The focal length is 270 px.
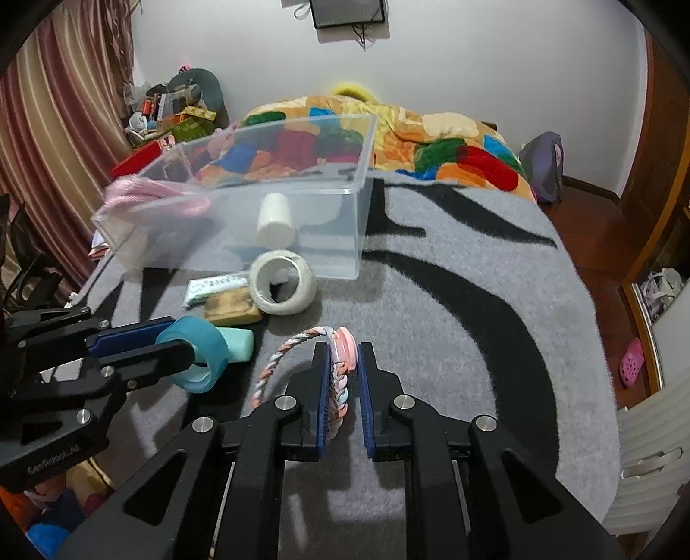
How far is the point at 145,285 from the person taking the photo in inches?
8.08

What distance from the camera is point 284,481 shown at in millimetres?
100

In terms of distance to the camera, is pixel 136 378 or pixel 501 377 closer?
pixel 136 378

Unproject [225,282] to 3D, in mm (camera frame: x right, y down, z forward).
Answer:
(-79, -3, 175)

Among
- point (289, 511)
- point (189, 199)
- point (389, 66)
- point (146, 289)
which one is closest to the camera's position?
point (289, 511)

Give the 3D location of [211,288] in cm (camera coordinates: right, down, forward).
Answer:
(-9.1, 0.2, 17.5)

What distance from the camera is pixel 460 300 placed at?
0.509 ft

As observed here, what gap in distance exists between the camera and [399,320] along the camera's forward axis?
0.505 feet

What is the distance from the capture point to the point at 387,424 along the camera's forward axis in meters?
0.073

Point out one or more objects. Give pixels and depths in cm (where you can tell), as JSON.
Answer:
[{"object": "teal bottle", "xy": [235, 343], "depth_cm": 14.2}, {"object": "patchwork quilt", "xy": [431, 151], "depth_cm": 60.3}, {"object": "grey-and-black blanket", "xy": [453, 310], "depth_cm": 15.1}, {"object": "braided pink-and-white ring", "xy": [293, 349]}, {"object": "white tape roll", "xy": [283, 289], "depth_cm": 18.0}, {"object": "wooden floor", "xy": [604, 233]}]

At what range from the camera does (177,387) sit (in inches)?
5.39

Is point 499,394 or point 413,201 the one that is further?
point 413,201

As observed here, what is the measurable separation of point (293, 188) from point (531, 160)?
1.683 m

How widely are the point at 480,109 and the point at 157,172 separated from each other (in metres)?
1.717

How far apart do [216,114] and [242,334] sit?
6.049 feet

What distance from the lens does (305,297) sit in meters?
0.146

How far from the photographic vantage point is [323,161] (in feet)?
0.875

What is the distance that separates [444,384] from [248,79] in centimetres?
193.2
